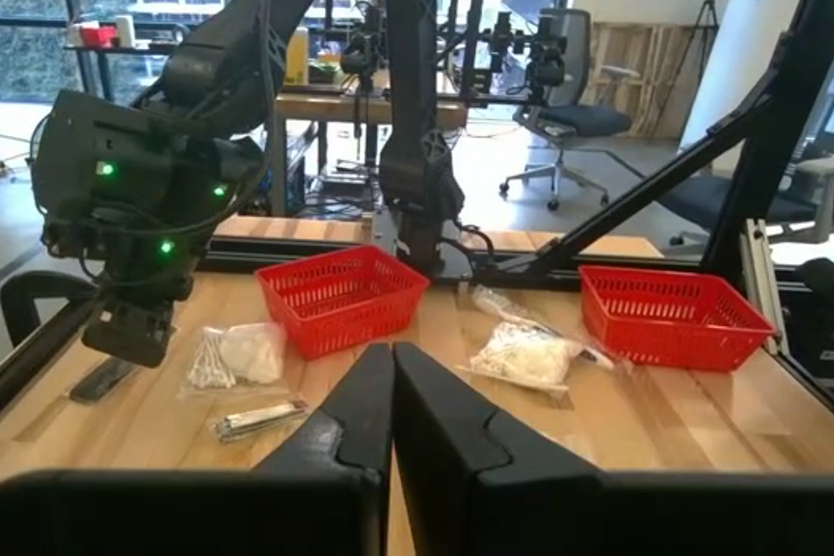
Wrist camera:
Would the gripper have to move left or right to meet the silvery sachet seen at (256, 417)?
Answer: left
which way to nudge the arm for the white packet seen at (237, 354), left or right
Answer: left
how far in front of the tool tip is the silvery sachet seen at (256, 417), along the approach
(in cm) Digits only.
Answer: 26.5
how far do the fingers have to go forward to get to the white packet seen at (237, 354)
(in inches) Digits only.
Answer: 12.9
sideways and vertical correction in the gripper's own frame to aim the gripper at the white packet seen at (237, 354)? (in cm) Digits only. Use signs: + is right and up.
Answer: -11.7, -17.7
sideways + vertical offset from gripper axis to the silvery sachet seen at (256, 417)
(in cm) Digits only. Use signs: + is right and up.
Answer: -9.0, -20.2
